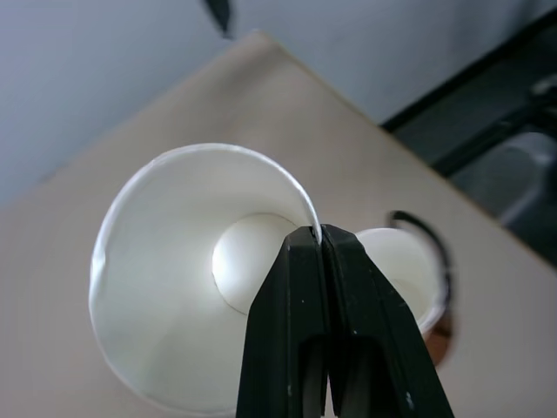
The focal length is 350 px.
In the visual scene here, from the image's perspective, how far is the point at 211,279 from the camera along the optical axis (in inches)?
5.95

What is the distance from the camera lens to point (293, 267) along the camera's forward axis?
0.232ft

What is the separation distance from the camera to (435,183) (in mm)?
345

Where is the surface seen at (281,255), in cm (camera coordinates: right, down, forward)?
(0.1, 1.0, 7.7)

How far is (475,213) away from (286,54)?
1.171ft

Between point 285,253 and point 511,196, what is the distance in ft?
1.73

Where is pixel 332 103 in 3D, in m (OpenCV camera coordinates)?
(0.069, -0.140, 0.447)

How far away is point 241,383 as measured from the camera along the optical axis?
58 millimetres

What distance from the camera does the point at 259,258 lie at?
0.15 meters

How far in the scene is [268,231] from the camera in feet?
0.48

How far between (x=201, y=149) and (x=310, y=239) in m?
0.05

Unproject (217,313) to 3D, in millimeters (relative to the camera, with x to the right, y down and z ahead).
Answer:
(-26, 43, 143)

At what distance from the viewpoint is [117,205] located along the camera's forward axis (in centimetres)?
10.4

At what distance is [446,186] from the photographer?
340mm

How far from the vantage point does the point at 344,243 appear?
3.06 inches

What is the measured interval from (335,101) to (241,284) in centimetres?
35.8
